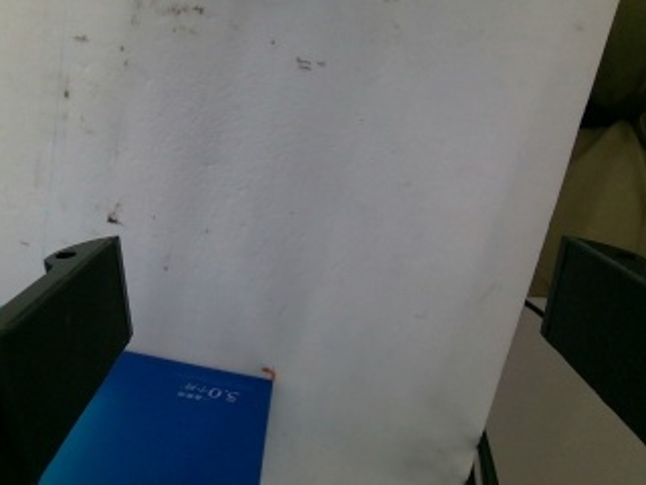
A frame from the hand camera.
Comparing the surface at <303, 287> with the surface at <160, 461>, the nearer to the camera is the surface at <160, 461>.
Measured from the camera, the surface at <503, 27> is 24.3 centimetres away.
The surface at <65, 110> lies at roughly 24.0 centimetres from the camera.
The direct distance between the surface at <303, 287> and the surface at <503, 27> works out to 18.3 centimetres.
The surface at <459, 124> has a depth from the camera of 25.0 centimetres.
